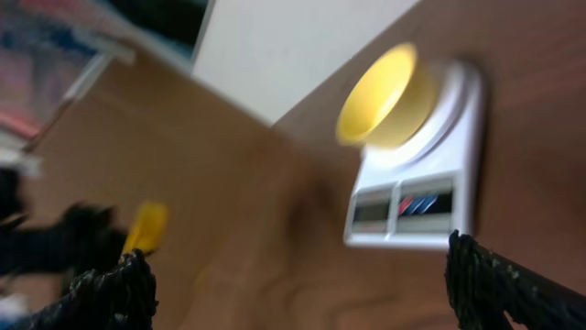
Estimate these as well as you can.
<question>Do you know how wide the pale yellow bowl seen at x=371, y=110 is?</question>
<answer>about 10.1 centimeters</answer>
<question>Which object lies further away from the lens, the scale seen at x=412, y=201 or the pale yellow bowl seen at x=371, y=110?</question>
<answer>the pale yellow bowl</answer>
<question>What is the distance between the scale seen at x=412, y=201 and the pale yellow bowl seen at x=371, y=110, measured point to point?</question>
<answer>about 13.7 centimeters</answer>
